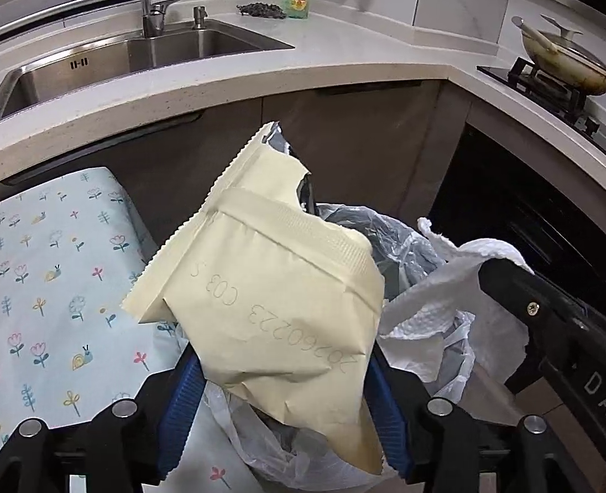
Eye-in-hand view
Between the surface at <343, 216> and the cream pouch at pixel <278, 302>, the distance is 25.5cm.
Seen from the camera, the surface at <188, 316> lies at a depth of 10.2cm.
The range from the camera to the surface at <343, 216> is 34.1cm.
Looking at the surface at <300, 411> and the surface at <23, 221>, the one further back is the surface at <23, 221>.
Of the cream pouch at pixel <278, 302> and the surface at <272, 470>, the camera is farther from the surface at <272, 470>.
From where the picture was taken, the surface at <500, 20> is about 90.5cm away.
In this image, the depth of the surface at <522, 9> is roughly 82.4cm.
